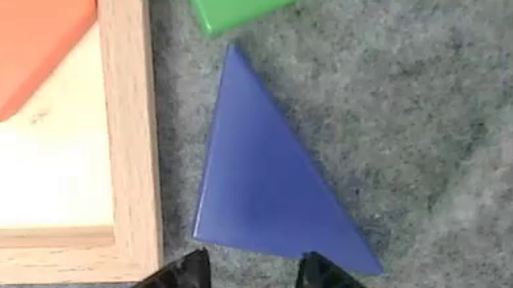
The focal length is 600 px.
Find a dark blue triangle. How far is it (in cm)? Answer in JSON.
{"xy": [266, 201], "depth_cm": 14.5}
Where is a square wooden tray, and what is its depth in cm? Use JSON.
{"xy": [73, 234], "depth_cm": 14.8}
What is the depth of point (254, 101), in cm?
13.8
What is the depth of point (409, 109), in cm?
14.3
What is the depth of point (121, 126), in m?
0.136
